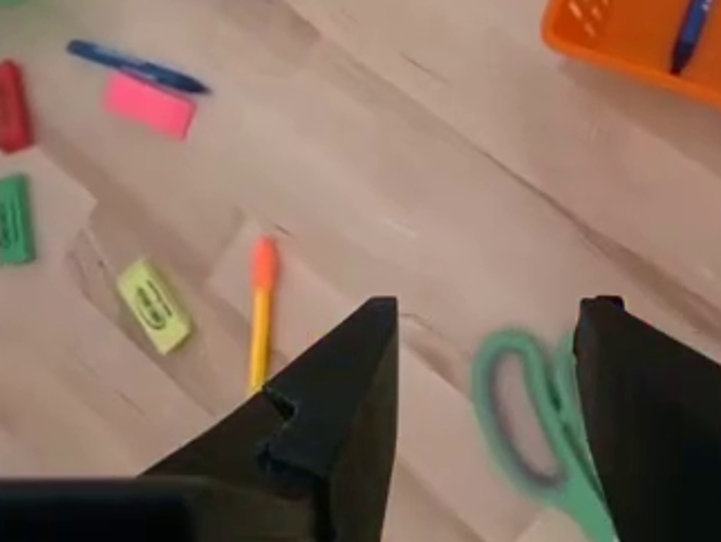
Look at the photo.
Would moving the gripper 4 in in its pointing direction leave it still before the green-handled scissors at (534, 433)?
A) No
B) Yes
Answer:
B
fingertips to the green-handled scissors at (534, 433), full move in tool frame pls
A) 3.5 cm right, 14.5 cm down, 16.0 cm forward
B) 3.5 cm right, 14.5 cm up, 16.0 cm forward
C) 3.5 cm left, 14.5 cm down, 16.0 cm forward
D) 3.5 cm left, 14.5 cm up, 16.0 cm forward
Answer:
A
